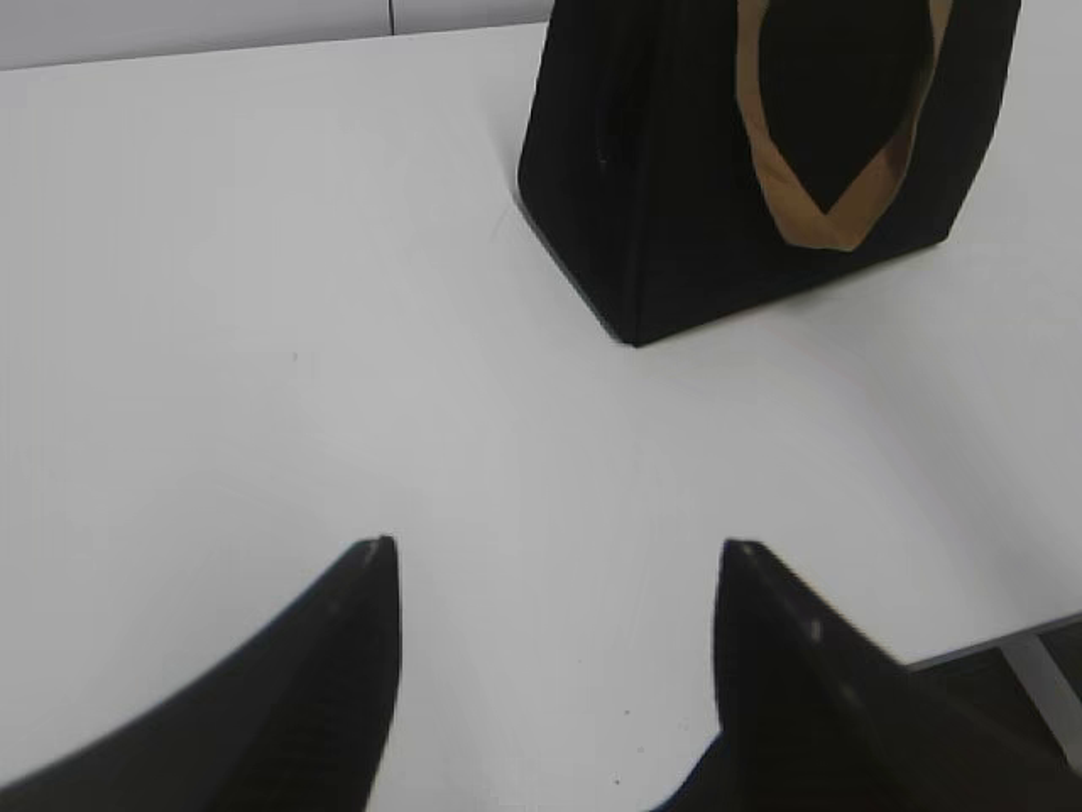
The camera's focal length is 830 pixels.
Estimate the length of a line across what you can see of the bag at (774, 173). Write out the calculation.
Physical size: about 27.5 cm
Edge pixels: (518, 173), (976, 173)
Size in the image = 976 - 518 = 458 px
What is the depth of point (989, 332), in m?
0.49
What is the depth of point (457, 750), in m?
0.33
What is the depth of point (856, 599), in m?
0.38
